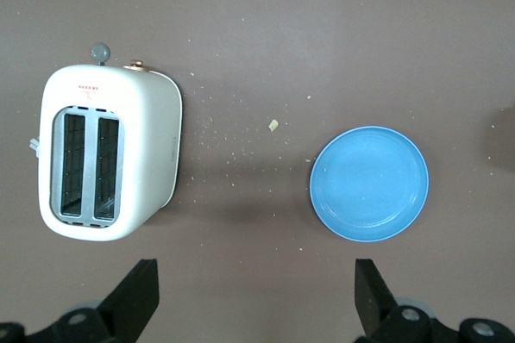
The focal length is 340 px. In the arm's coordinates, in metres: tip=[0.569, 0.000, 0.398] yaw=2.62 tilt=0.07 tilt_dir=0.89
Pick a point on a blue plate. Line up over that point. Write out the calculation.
Blue plate: pixel (368, 177)
Spot straight below the gripper: (275, 139)
Error right in the image ≈ 0.158 m
Error up in the image ≈ -0.068 m
Image right, in the arm's axes = (cos(yaw), sin(yaw)) = (cos(2.62), sin(2.62)) = (-0.867, 0.498)
Image up, in the arm's axes = (-sin(yaw), cos(yaw)) = (-0.498, -0.867)
Move = error right × image right + error up × image up = 0.158 × (-0.867, 0.498) + (-0.068) × (-0.498, -0.867) = (-0.103, 0.138) m
Goal = tip + move = (0.569, 0.000) + (-0.103, 0.138) = (0.466, 0.138) m
Length of the move = √((-0.103)² + 0.138²) = 0.172 m
Lined up to begin with (within 0.02 m)? 0.172 ≥ 0.02, so no
